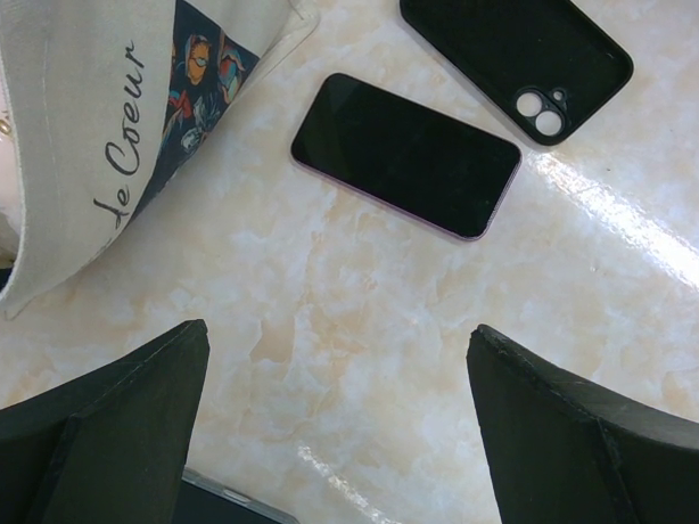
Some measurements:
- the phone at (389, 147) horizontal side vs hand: Right
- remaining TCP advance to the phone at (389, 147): 20.1 cm
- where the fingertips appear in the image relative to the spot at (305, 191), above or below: Below
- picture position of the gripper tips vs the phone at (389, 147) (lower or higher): Lower
